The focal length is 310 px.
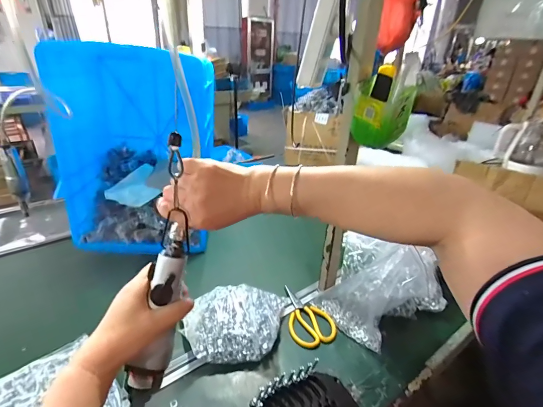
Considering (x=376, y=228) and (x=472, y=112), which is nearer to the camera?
(x=376, y=228)

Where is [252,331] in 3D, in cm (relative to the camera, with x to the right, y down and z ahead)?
(-3.9, 26.5, 64.6)

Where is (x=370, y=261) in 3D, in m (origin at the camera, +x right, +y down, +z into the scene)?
(0.239, 0.140, 0.754)

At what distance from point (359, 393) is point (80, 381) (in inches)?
20.05

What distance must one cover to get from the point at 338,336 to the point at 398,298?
159 mm

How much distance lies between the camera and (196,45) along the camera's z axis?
1029mm

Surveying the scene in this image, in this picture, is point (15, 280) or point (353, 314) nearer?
point (353, 314)

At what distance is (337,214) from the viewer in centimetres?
33.3

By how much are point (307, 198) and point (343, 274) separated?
1.649 ft

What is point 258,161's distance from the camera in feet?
5.647

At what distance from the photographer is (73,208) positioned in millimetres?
880

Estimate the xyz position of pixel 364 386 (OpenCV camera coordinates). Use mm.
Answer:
(181, 358, 610)

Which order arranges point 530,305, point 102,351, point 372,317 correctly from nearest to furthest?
point 530,305 < point 102,351 < point 372,317

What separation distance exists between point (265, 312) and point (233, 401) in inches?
7.20

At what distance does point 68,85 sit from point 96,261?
2.126 feet

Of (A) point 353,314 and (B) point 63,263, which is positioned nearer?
(A) point 353,314

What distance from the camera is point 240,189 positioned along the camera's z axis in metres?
0.347

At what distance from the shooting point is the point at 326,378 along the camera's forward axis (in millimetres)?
599

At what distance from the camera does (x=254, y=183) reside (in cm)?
34.9

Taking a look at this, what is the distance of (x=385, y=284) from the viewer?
70.8cm

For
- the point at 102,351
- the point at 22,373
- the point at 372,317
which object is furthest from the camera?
the point at 372,317

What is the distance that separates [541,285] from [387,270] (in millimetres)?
520

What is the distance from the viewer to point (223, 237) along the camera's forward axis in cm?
96.7
